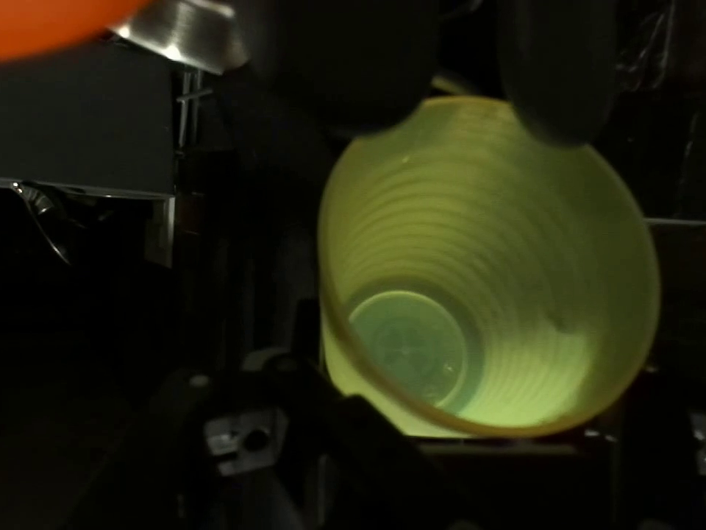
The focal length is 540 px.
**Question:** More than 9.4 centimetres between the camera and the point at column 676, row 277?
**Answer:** Yes.

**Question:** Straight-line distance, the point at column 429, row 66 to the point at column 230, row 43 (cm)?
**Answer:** 11.6 centimetres.

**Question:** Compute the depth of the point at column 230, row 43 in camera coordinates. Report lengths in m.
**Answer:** 0.182 metres.

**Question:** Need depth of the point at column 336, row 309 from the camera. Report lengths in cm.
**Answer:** 12.7 centimetres.

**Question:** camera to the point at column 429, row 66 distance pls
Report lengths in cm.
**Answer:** 8.9 centimetres.

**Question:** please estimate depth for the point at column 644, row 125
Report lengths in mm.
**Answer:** 227 millimetres.

